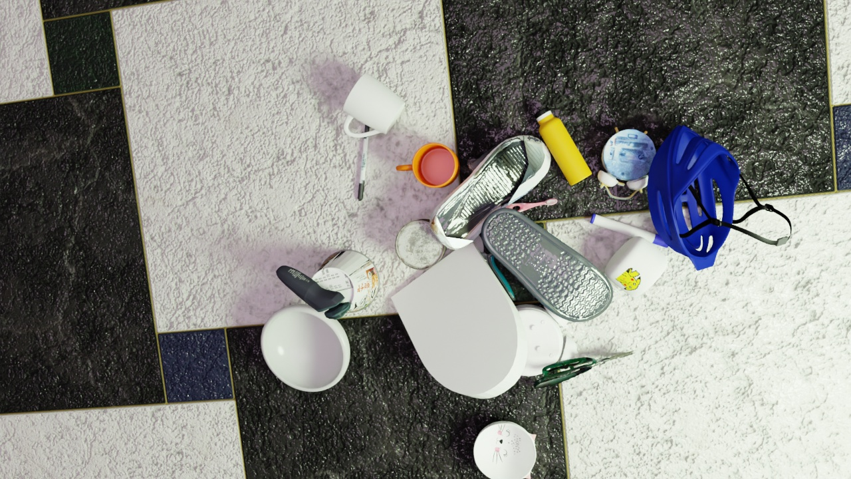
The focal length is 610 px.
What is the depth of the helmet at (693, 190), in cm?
98.7
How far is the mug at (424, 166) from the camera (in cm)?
110.1
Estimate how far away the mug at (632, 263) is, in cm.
107.8
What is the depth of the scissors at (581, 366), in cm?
112.1
